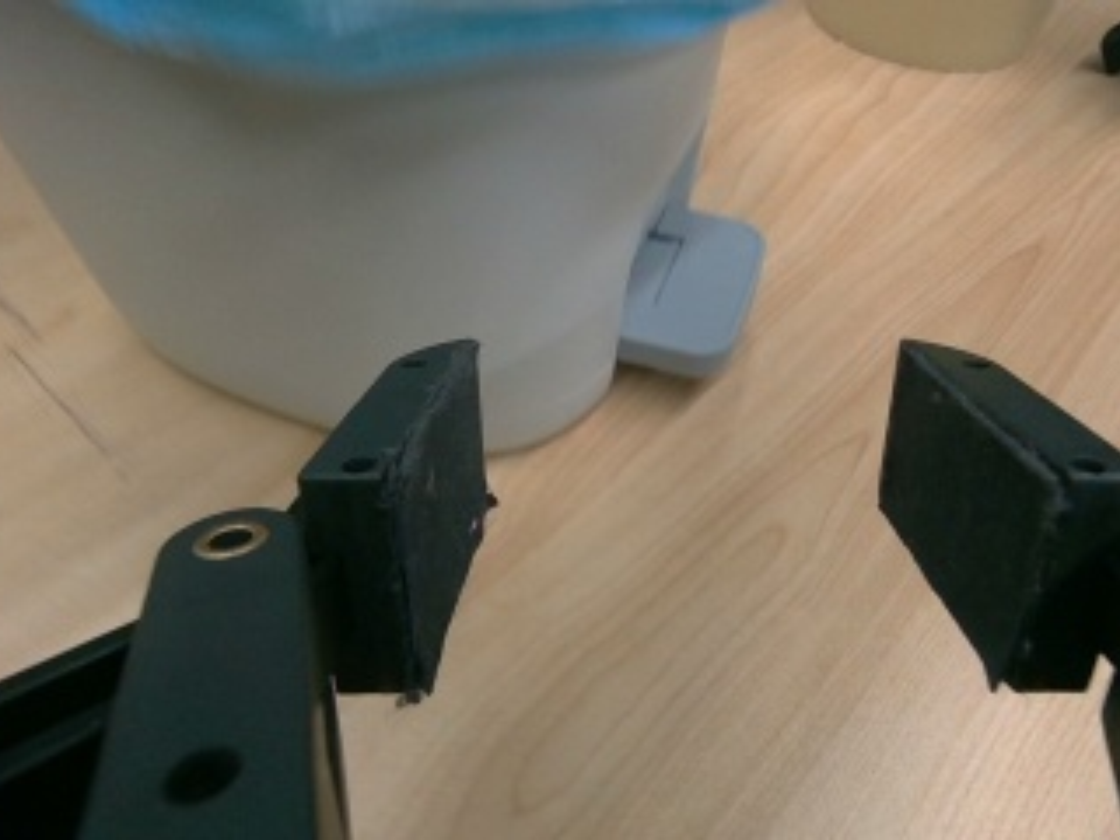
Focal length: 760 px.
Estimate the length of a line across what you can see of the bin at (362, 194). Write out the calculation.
Real size ≈ 20.5 cm
Opposite edges: (61, 227), (747, 227)
Size in pixels = 747 − 61 = 686 px
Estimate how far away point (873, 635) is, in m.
0.21
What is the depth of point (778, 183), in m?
0.34
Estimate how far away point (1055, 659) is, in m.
0.08
